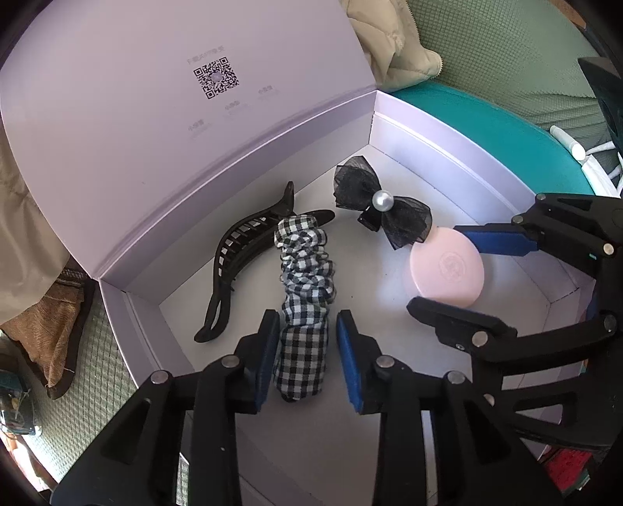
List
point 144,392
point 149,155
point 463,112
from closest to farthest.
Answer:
point 144,392
point 149,155
point 463,112

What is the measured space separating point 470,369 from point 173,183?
0.198m

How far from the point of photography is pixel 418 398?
0.062 m

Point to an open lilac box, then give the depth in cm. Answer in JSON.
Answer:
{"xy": [428, 129], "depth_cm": 13.8}

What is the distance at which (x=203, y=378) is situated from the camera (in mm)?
66

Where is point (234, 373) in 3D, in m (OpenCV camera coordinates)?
(-0.025, 0.042, 0.071)

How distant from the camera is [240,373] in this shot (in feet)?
0.238

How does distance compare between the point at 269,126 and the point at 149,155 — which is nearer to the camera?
the point at 149,155

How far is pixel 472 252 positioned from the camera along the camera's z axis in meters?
0.118

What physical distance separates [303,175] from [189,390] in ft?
0.469

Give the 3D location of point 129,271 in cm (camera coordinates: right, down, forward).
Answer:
(-9.5, 1.1, 10.1)

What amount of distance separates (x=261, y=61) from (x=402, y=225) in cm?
11.9

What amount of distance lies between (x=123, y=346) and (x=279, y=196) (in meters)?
0.128

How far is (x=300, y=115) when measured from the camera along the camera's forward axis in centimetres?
12.4

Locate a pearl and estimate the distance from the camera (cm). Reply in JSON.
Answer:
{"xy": [383, 200], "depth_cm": 11.8}

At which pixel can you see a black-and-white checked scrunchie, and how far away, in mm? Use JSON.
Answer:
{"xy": [304, 280], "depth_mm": 112}

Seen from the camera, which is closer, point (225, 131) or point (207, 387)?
point (207, 387)

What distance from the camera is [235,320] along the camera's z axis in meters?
0.132

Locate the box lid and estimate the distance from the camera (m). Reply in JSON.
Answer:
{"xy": [156, 117], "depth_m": 0.082}

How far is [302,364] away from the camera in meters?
0.099

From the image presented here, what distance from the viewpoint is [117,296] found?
9.5 centimetres

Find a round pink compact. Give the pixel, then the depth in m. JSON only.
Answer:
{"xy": [448, 269], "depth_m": 0.116}
